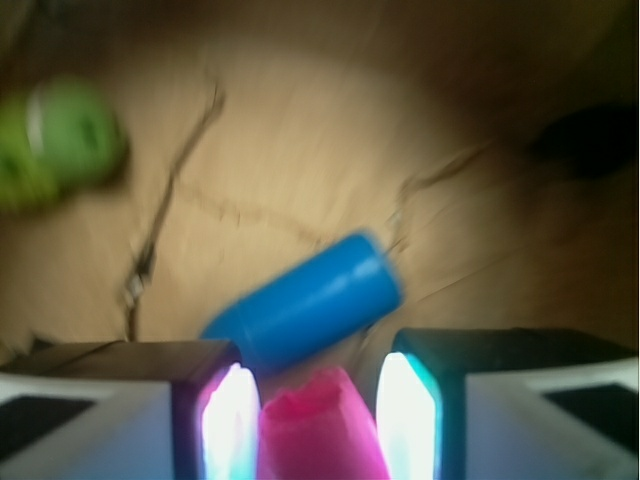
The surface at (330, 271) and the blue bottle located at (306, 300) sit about 1.3 centimeters from each other.
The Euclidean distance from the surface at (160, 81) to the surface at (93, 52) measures 3.9 centimeters.
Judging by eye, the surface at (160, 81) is 14.8 centimeters from the camera.
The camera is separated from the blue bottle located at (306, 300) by 11.6 centimeters.
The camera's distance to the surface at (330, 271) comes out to 11.6 centimeters.
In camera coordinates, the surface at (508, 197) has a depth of 14.3 centimeters.
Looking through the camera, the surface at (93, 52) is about 14.8 centimeters away.
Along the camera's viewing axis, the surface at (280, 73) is 14.8 centimeters out.
